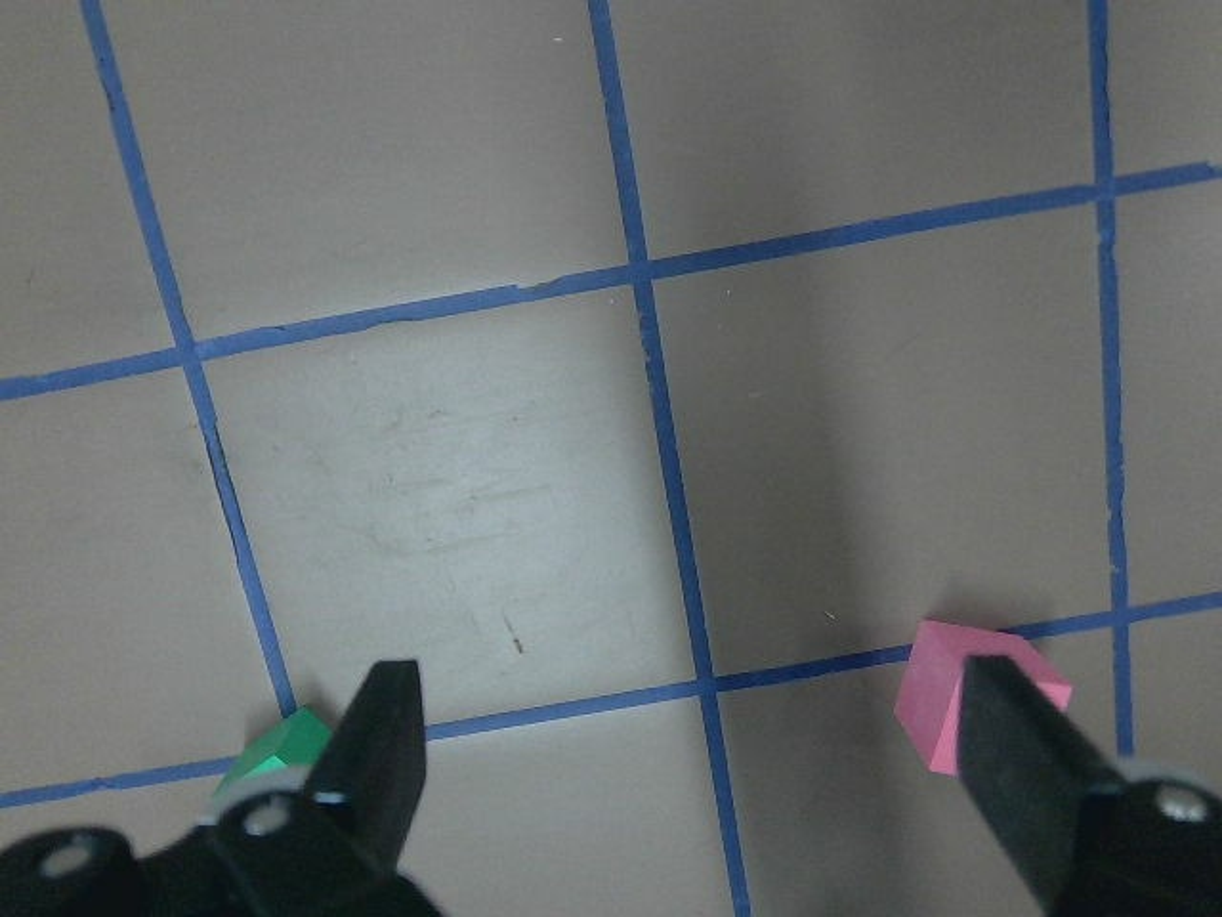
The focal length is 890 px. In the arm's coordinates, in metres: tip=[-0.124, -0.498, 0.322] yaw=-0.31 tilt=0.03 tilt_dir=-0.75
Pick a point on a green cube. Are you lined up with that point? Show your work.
Green cube: pixel (277, 747)
Going straight down, the gripper lands at: (643, 396)
Gap right in the image ~ -0.199 m
Gap up in the image ~ -0.180 m
Image right, in the arm's axes = (cos(yaw), sin(yaw)) = (cos(-0.31), sin(-0.31)) = (0.952, -0.305)
Image up, in the arm's axes = (-sin(yaw), cos(yaw)) = (0.305, 0.952)
Move = gap right * image right + gap up * image up = -0.199 * (0.952, -0.305) + (-0.180) * (0.305, 0.952) = (-0.244, -0.111) m
New position = tip + move = (-0.124, -0.498) + (-0.244, -0.111) = (-0.368, -0.609) m
Distance to move = sqrt((-0.244)**2 + (-0.111)**2) = 0.268 m
Lined up (within 0.02 m)? 0.268 >= 0.02, so no
